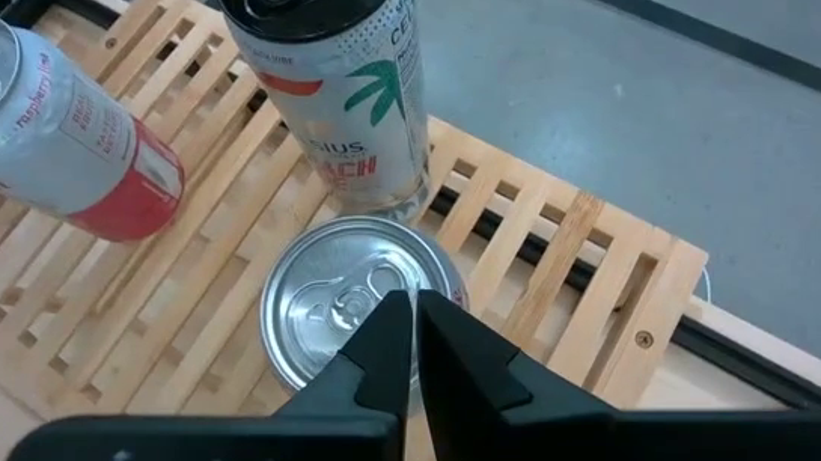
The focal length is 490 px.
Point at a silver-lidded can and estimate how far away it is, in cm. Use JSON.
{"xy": [362, 256], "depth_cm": 13.9}
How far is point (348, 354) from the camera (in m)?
0.073
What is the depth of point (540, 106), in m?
1.374
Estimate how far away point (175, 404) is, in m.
0.256
